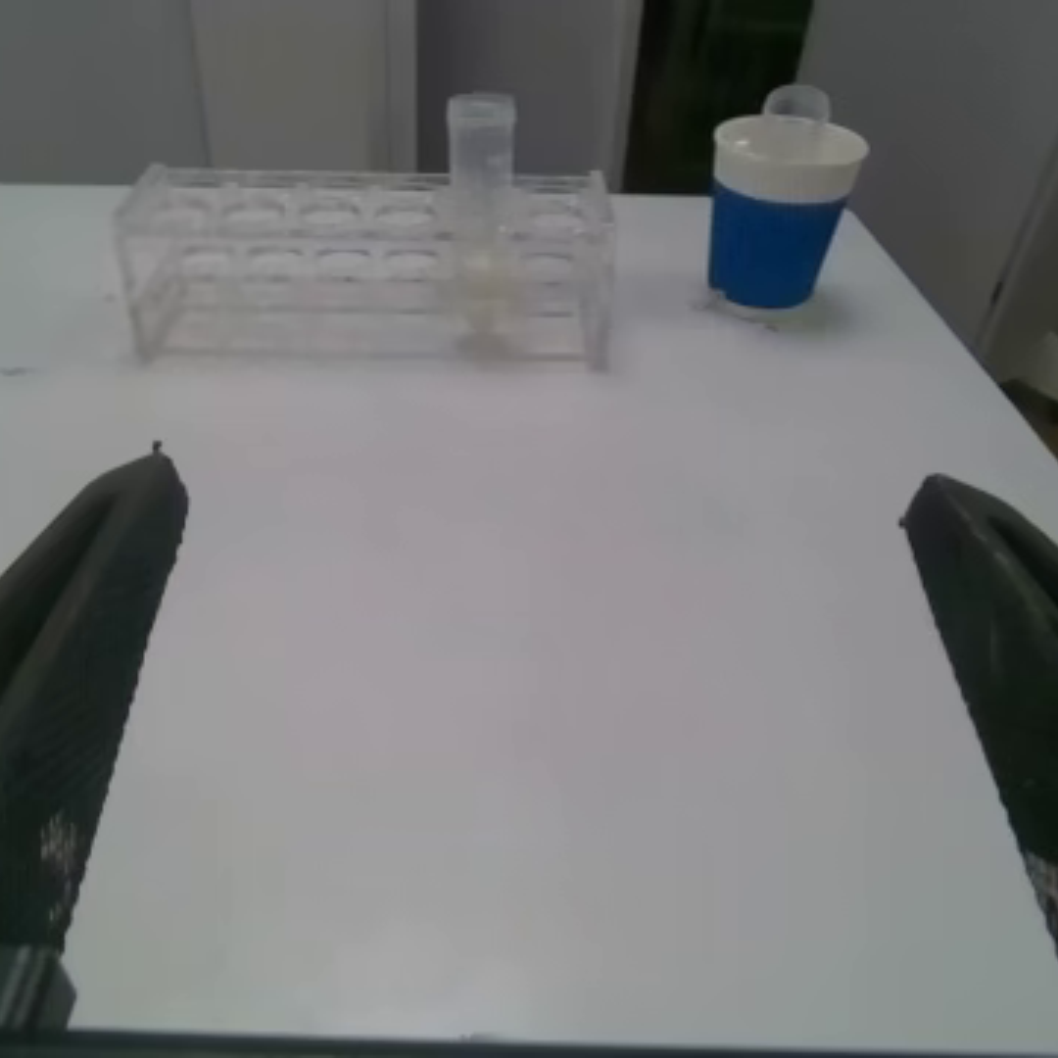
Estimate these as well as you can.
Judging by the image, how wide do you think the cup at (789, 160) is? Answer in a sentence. Edge to edge, the cup at (789, 160) spans 67 millimeters.
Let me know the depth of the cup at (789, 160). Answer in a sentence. The cup at (789, 160) has a depth from the camera of 485 millimeters.
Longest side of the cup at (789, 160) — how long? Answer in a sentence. The real-world length of the cup at (789, 160) comes to approximately 114 millimeters.
